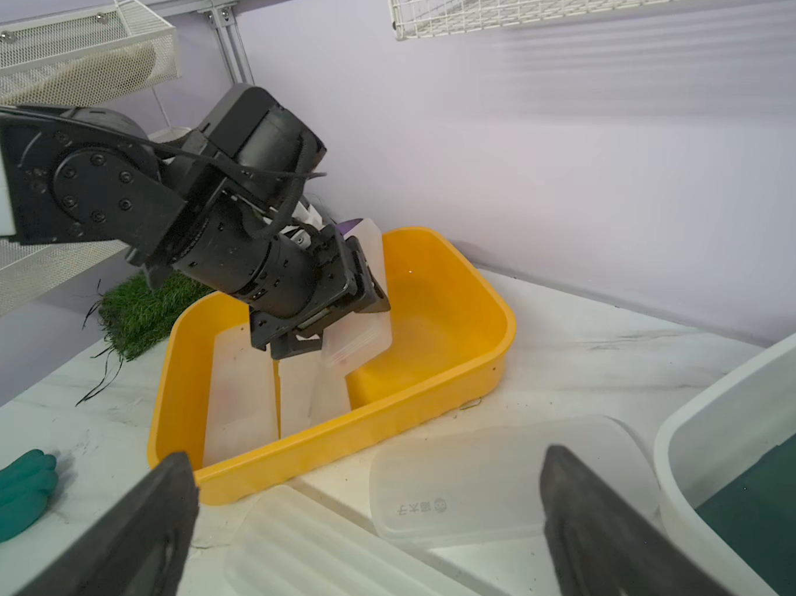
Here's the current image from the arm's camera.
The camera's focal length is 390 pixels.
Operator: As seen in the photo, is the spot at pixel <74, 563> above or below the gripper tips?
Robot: below
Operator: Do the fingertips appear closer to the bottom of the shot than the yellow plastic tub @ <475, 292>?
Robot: yes
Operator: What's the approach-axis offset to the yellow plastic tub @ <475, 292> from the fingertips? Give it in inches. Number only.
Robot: 12.2
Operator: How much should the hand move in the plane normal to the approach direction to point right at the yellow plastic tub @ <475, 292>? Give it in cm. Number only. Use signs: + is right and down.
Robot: [+12.4, +15.0]
